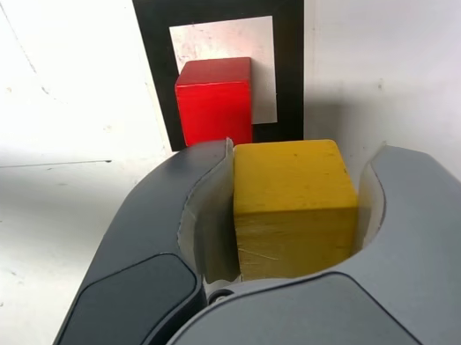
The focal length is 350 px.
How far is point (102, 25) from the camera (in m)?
0.20
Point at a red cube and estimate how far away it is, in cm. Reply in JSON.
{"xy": [212, 87], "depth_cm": 18.3}
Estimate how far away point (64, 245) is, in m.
0.33
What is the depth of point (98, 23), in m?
0.20
